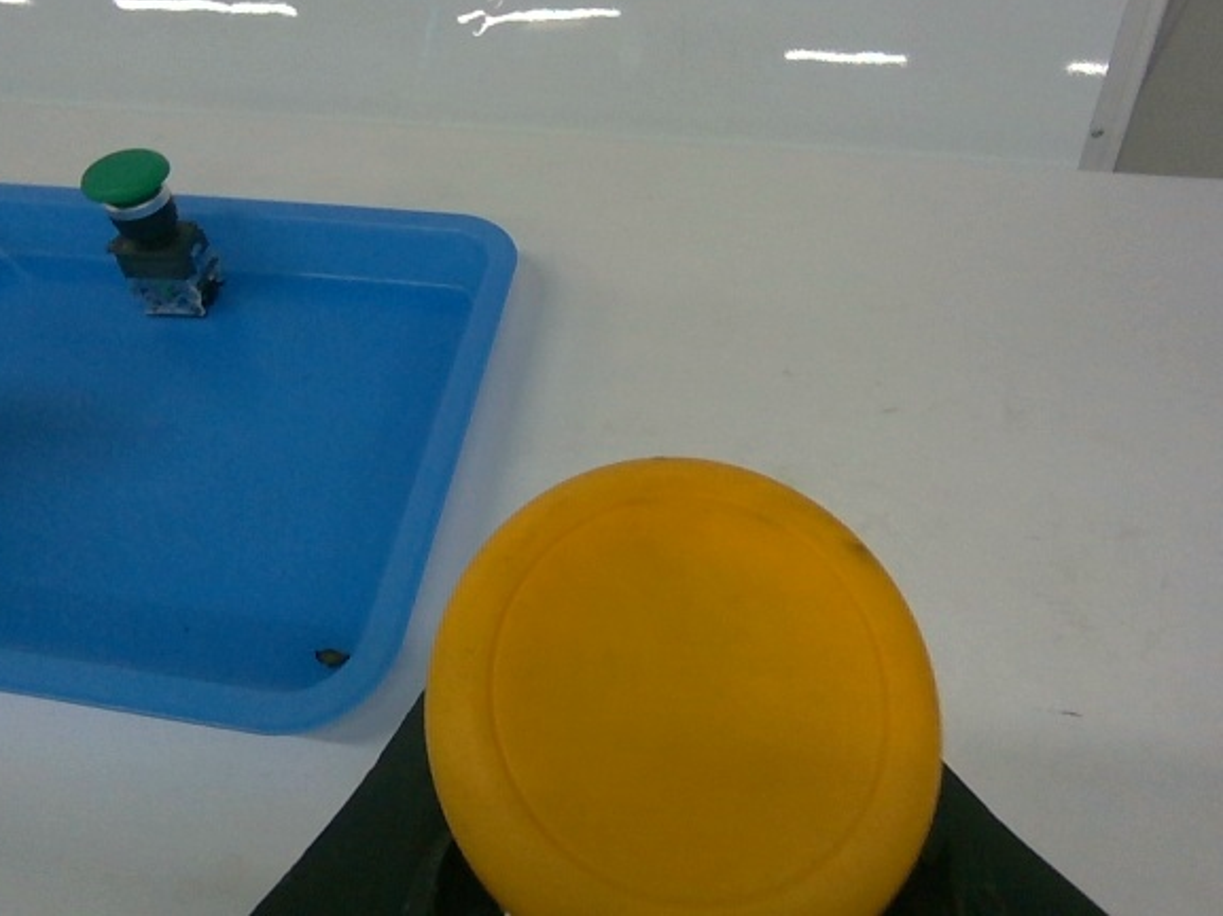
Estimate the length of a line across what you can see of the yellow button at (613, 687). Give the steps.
Real size ≈ 3.9 cm
Edges: (427, 687), (935, 687)
Size in the image = 935 − 427 = 508 px
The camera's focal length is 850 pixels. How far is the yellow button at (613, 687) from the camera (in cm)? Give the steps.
Depth = focal length × real size / size in the image = 850 × 3.9 / 508 = 6.5 cm
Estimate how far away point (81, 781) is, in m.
0.28
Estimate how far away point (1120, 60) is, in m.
0.48
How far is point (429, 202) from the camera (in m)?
0.48
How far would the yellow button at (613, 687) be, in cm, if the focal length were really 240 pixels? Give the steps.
Depth = focal length × real size / size in the image = 240 × 3.9 / 508 = 1.8 cm
